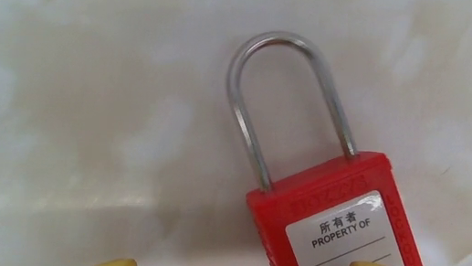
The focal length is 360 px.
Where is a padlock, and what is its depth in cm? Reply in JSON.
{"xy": [335, 214], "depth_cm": 9.5}
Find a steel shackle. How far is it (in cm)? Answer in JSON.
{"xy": [275, 37], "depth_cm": 10.8}
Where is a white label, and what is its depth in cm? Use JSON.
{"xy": [350, 232], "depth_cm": 9.5}
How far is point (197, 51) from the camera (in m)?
0.106
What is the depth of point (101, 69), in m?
0.103
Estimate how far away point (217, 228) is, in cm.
10.8
